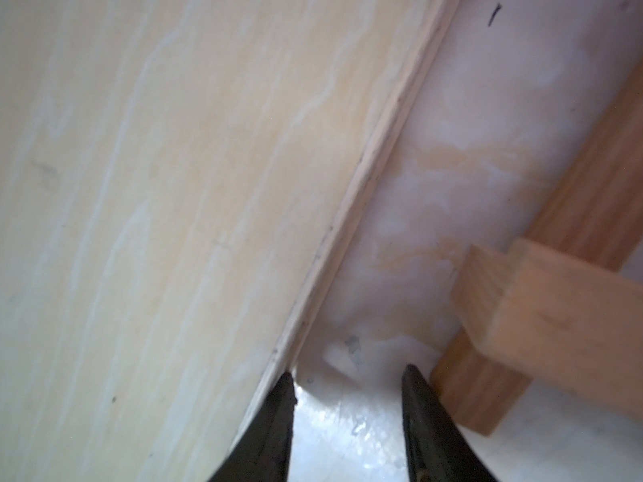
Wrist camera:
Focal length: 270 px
What depth would a depth sensor at the camera report for the surface at [133, 258], in cm? Round it. Say it as you would aloud. Answer: Eleven centimetres
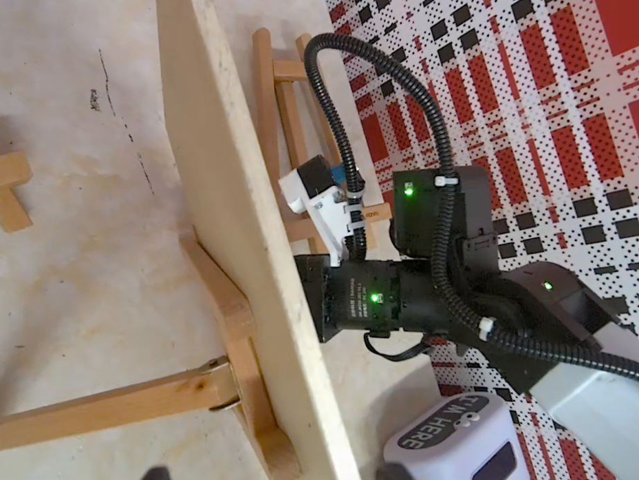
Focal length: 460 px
What depth would a depth sensor at the camera report for the surface at [634, 397], in cm? Round it. Say it as you would aloud. Answer: Twenty-nine centimetres
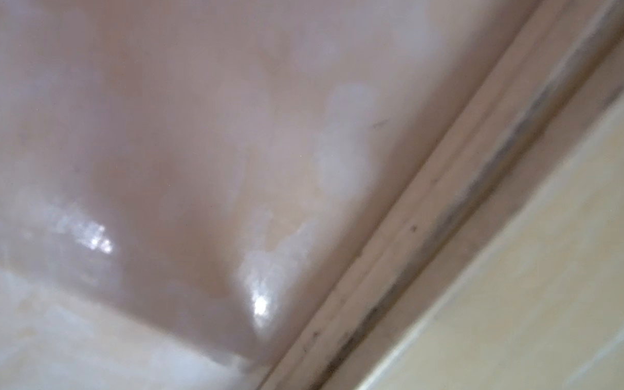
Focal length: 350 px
What depth would a depth sensor at the camera report for the surface at [304, 336], in cm? Round it. Say it as you would aloud. Answer: Nine centimetres
